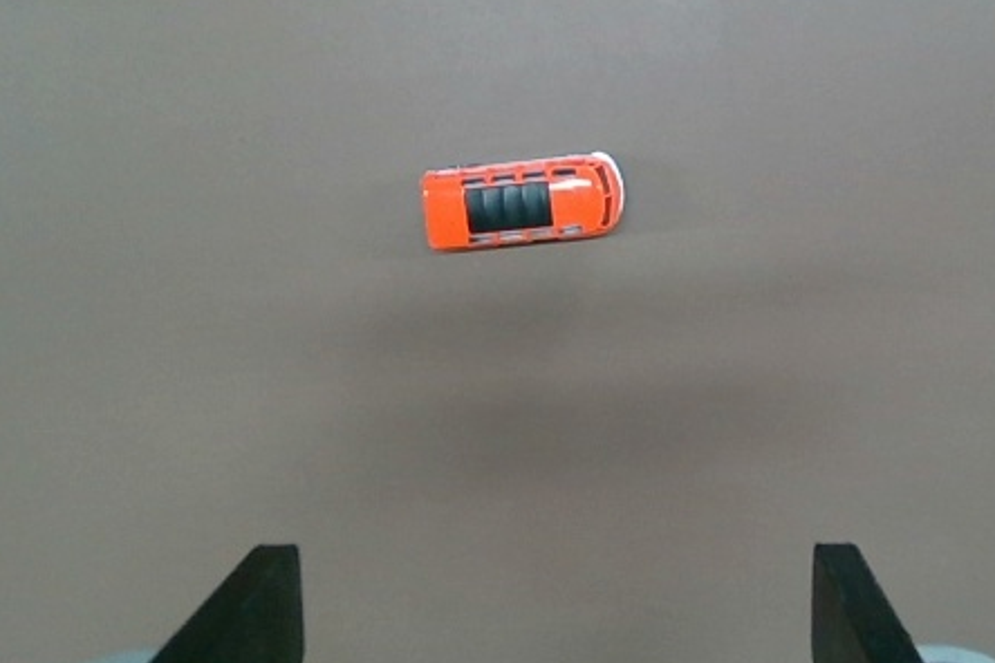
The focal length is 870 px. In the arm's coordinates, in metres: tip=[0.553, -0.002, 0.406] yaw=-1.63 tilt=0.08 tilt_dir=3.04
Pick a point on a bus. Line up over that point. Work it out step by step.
Bus: at (525, 204)
Going straight down, the gripper lands at: (599, 232)
Gap right in the picture ≈ -0.043 m
Gap up in the picture ≈ 0.018 m
Picture right, in the arm's axes = (cos(yaw), sin(yaw)) = (cos(-1.63), sin(-1.63)) = (-0.059, -0.998)
Picture up, in the arm's axes = (-sin(yaw), cos(yaw)) = (0.998, -0.059)
Move = gap right · picture right + gap up · picture up = -0.043 · (-0.059, -0.998) + 0.018 · (0.998, -0.059) = (0.021, 0.042) m
New position = tip + move = (0.553, -0.002) + (0.021, 0.042) = (0.574, 0.040) m
Distance to move = √(0.021² + 0.042²) = 0.047 m
Lined up before the move (within 0.02 m)? 0.047 ≥ 0.02, so no
